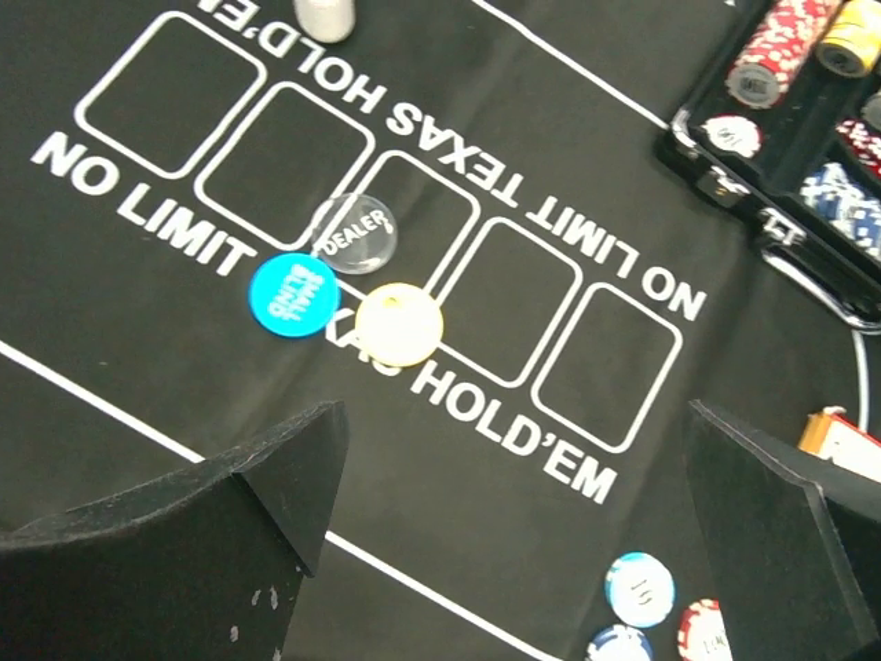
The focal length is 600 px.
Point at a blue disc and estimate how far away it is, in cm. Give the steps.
Pixel: (295, 295)
Edge pixels: (249, 296), (339, 296)
Size in the image = 339 − 249 = 90 px
True size ≈ 5.1 cm
Distance = focal length × true size ÷ size in the image = 600 × 5.1 ÷ 90 = 34.0 cm
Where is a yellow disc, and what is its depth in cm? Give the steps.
Pixel: (397, 317)
Edge pixels: (355, 325), (442, 325)
Size in the image = 442 − 355 = 87 px
True size ≈ 5.1 cm
Distance = focal length × true size ÷ size in the image = 600 × 5.1 ÷ 87 = 35.2 cm
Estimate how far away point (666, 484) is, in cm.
38.2
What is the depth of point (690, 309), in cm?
40.4
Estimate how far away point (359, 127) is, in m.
0.377
